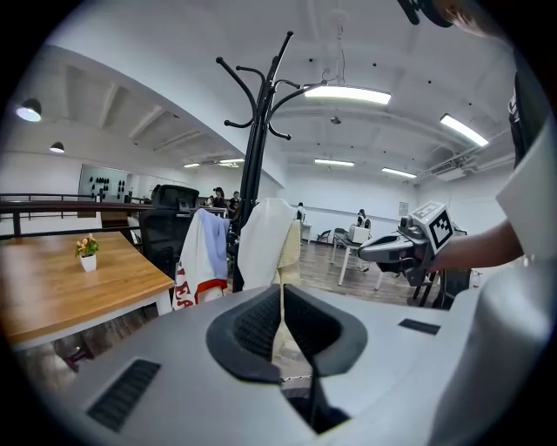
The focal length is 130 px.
Q: distance between the white garment at column 266, row 240 and the black coat rack at column 255, row 147? Give it in cm. Answer: 28 centimeters.
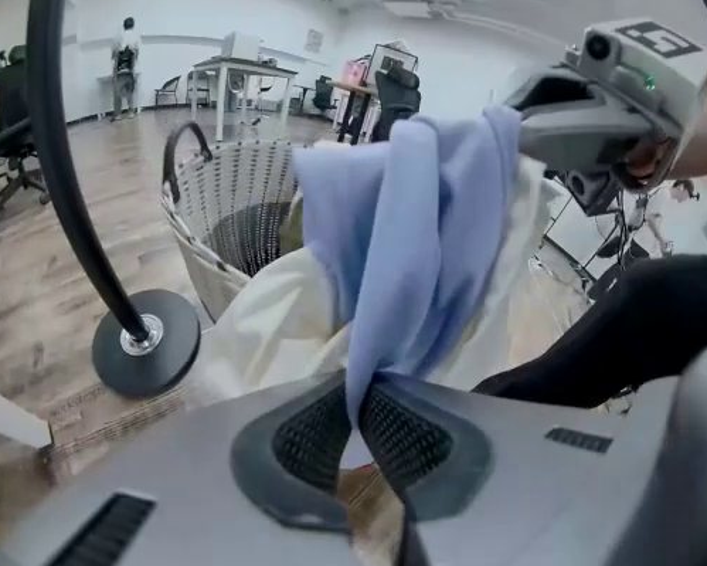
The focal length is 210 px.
Q: distance between point column 189, row 372 and point column 262, row 122? Give it in cm. Answer: 363 centimeters.
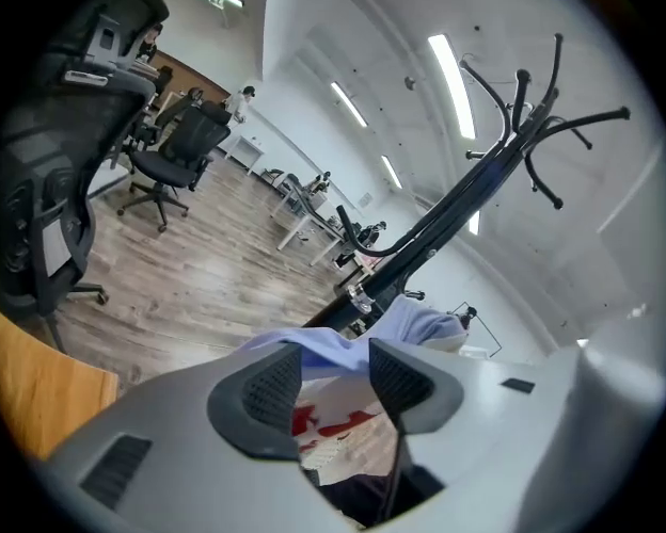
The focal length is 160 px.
Q: distance between point column 186, row 322 and point column 291, row 228? Give it in cm. Answer: 290 centimeters.
